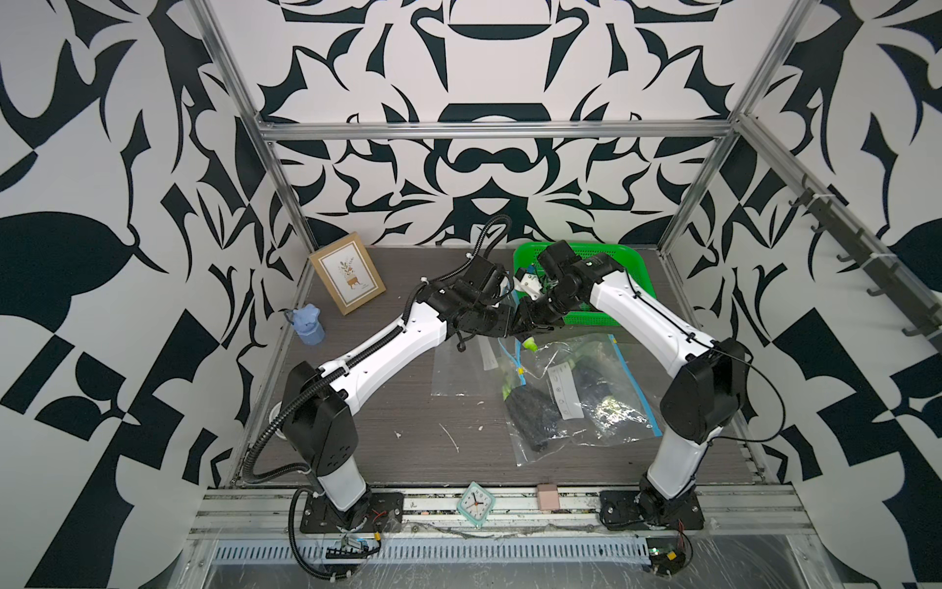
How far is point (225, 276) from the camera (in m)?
0.848
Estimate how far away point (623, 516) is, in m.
0.744
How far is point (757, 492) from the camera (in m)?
0.796
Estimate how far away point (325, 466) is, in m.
0.454
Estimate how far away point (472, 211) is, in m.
1.167
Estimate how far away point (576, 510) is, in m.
0.770
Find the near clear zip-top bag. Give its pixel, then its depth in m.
(577, 390), 0.846 m
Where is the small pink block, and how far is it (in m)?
(548, 495), 0.762 m
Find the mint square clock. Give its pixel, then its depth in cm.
(475, 504), 74.5 cm
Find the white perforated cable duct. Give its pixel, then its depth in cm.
(291, 552), 70.1 cm
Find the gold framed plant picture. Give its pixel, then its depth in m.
(346, 267), 1.035 m
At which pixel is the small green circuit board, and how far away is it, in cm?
(361, 544), 71.9 cm
